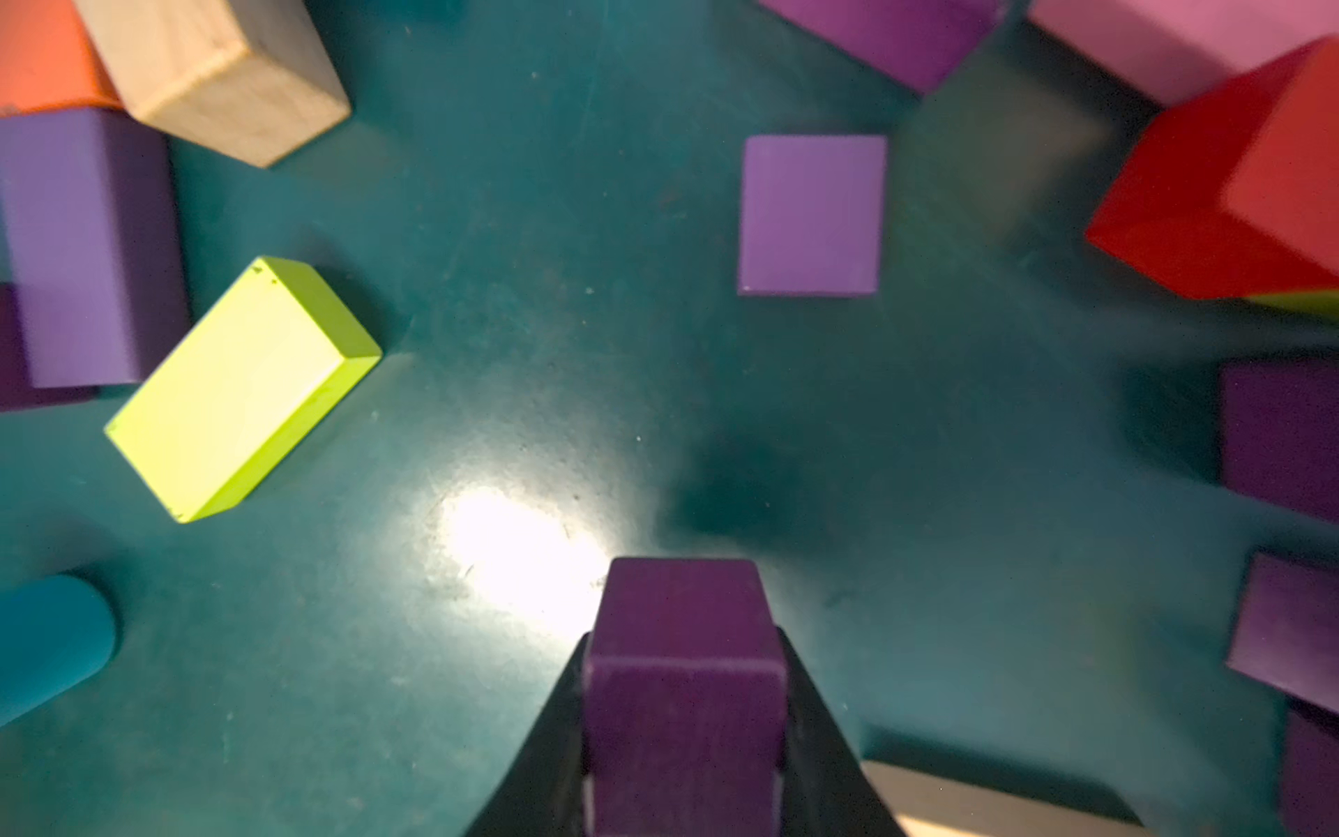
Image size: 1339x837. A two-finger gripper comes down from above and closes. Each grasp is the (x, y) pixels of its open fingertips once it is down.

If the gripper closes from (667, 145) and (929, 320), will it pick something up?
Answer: Yes

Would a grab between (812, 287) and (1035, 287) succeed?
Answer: No

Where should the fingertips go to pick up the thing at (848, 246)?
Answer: [[693, 227], [913, 229]]

